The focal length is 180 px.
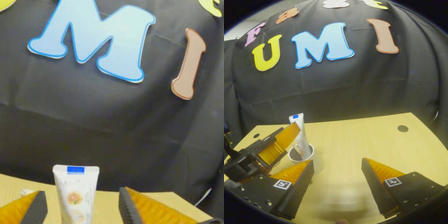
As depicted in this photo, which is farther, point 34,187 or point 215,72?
point 215,72

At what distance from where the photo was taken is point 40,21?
535mm

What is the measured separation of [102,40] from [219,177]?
3.634ft

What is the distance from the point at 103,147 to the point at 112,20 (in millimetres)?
559

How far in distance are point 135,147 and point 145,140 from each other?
0.189 feet

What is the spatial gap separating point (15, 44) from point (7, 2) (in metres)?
0.223

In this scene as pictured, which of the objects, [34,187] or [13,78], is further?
[13,78]

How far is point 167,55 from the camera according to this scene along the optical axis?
0.738 metres

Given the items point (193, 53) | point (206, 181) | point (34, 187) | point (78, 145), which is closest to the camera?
point (34, 187)

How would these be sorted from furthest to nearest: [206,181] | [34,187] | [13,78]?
[206,181], [13,78], [34,187]

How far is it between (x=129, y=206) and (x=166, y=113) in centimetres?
70.7

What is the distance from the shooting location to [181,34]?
0.761 meters

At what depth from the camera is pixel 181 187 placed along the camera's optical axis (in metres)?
0.918

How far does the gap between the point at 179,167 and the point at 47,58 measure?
2.789ft

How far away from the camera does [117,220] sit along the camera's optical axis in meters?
0.392

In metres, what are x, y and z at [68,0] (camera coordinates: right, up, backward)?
(-0.146, 0.491, -0.562)

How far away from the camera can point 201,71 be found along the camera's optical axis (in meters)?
0.833

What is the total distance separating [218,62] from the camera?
895 mm

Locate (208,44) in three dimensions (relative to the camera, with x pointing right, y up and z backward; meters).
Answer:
(0.561, 0.415, -0.845)

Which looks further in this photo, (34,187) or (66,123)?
(66,123)

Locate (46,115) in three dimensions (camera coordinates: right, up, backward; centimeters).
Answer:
(-21.6, -1.3, -57.0)

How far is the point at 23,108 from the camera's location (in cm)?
54.0

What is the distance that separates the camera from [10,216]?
0.078 meters
